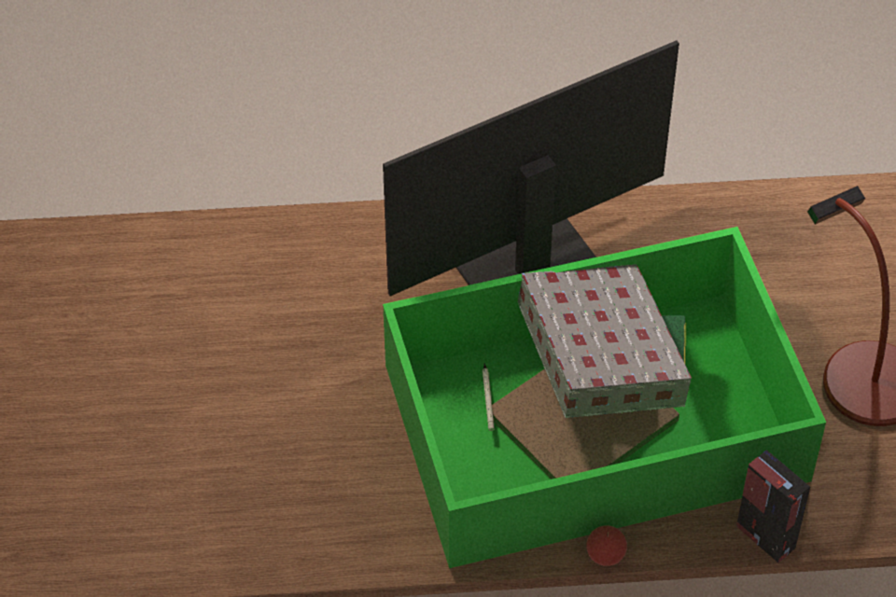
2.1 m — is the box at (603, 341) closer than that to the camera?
no

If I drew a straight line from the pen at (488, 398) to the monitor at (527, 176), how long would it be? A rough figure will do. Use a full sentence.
The vector from the pen at (488, 398) to the monitor at (527, 176) has a length of 0.4 m.

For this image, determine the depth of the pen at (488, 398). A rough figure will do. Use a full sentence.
Seen from the camera, the pen at (488, 398) lies at a depth of 3.6 m.

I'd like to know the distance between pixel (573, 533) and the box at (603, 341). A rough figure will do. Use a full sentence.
The distance of pixel (573, 533) from the box at (603, 341) is about 0.3 m.

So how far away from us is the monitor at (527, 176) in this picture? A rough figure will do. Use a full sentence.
Measured from the camera, the monitor at (527, 176) is 3.5 m away.

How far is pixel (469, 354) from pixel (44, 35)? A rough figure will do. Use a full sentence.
A straight line from pixel (469, 354) to pixel (44, 35) would be 1.8 m long.

